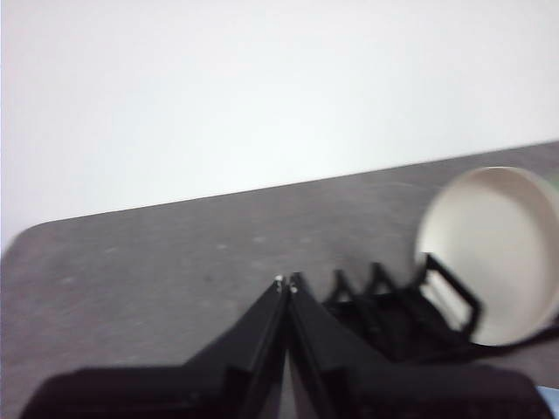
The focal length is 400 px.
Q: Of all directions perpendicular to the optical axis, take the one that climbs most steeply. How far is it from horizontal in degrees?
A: 61 deg
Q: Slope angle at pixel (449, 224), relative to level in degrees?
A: 63 deg
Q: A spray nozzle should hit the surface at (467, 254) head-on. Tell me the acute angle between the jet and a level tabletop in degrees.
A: 30 deg
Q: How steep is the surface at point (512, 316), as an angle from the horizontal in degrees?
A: 55 deg
